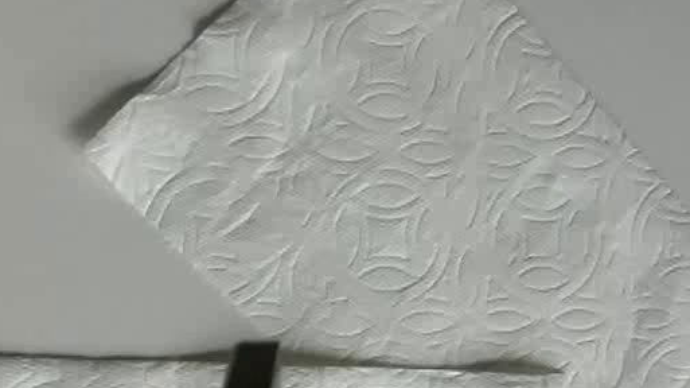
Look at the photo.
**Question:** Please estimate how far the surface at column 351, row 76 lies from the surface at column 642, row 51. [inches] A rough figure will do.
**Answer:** 5 inches.

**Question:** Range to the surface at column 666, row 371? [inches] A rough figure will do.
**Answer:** 18 inches.

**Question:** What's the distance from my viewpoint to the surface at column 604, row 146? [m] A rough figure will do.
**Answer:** 0.45 metres.

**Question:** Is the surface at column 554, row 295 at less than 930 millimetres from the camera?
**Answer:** Yes.

